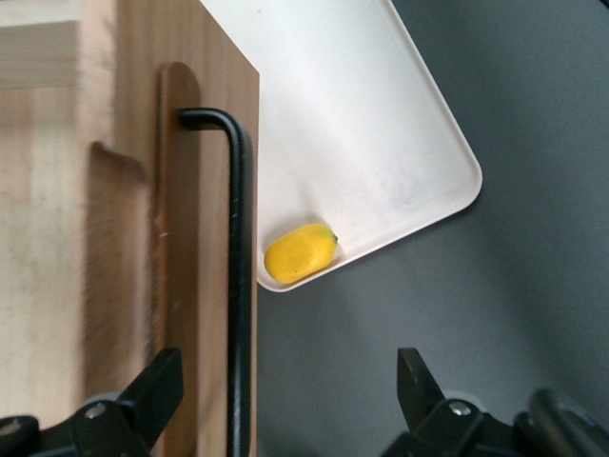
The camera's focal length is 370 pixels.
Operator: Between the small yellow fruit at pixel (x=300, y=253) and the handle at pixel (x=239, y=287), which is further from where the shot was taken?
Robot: the small yellow fruit
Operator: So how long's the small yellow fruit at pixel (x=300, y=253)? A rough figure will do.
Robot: 80 mm
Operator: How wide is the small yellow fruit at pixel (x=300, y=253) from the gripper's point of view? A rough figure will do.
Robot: 49 mm
